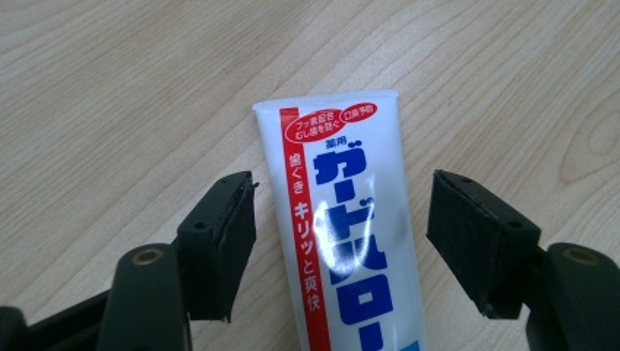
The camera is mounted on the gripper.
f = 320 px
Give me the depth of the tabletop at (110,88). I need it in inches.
Around 5.5 inches
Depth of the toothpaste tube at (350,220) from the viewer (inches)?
Around 4.4 inches
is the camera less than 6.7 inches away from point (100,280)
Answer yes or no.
Yes
